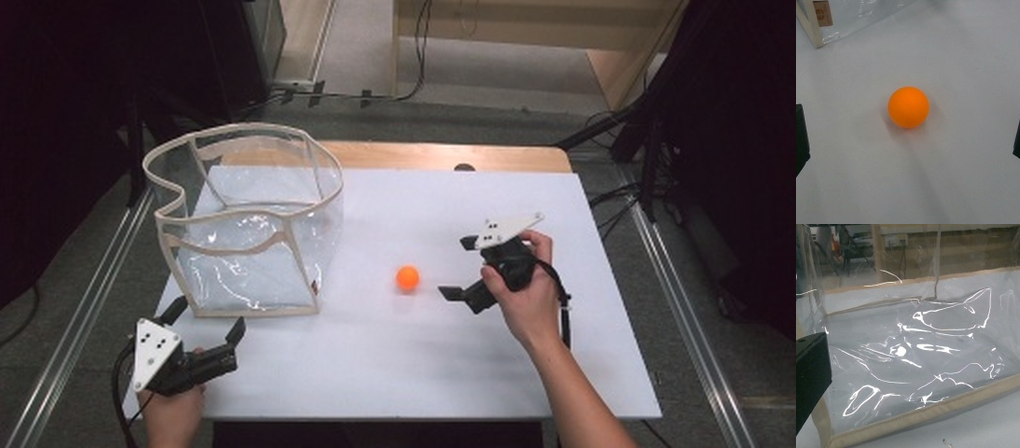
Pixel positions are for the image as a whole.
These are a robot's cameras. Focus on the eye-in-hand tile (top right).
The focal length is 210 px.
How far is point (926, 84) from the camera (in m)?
0.24
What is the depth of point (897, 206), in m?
0.18
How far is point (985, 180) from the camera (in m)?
0.18
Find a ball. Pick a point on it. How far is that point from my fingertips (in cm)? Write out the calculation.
Where the fingertips would meet: at (912, 130), depth ≈ 11.2 cm
Ball: at (909, 106), depth ≈ 19.0 cm
Forward = object depth - fingertip depth = 19.0 - 11.2 = 7.8 cm
Right of the fingertips ≈ 0.4 cm
Down from the fingertips ≈ -1.6 cm
Total distance = √(forward² + right² + down²) = √(7.8² + 0.4² + (-1.6)²) = 8.0 cm
